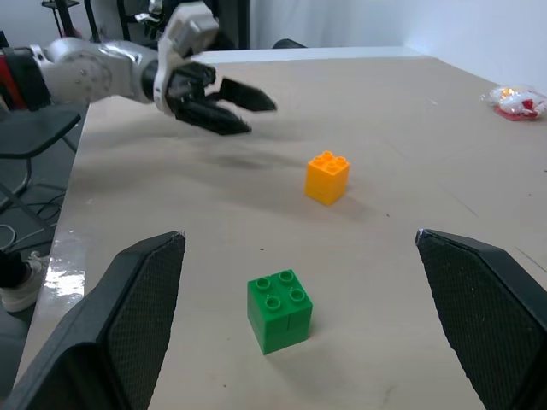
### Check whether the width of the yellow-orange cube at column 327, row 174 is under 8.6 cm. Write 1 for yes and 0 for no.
1

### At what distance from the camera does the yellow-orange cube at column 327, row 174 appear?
31.9 cm

